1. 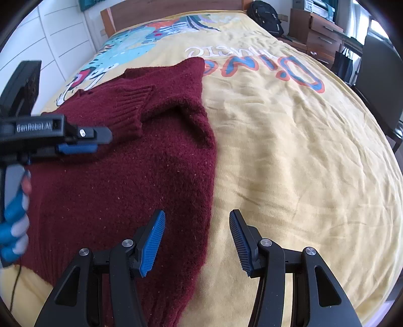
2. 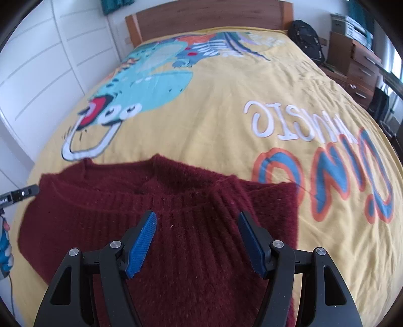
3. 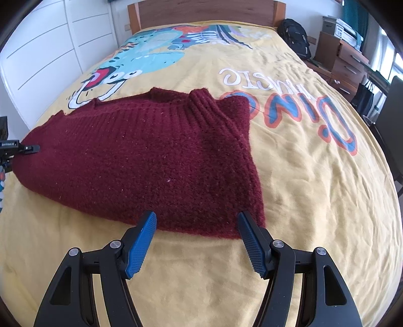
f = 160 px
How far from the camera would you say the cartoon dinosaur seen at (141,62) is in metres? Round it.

Roughly 0.48 metres.

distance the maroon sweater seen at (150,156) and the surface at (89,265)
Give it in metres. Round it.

0.14 metres

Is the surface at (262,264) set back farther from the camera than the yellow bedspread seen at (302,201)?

No.

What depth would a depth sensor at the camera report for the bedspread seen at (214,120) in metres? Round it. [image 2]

0.28 metres or so.

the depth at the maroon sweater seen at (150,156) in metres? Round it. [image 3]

It's roughly 0.18 metres from the lens.

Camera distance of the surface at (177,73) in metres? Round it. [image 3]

About 0.37 metres from the camera.

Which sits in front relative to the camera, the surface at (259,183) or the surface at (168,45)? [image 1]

It's the surface at (259,183).

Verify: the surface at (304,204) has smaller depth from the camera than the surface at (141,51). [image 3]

Yes.

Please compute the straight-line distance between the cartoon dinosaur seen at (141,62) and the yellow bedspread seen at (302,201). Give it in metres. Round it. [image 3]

I'd say 0.68 metres.

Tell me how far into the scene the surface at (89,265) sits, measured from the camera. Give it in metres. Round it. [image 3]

Roughly 0.06 metres.

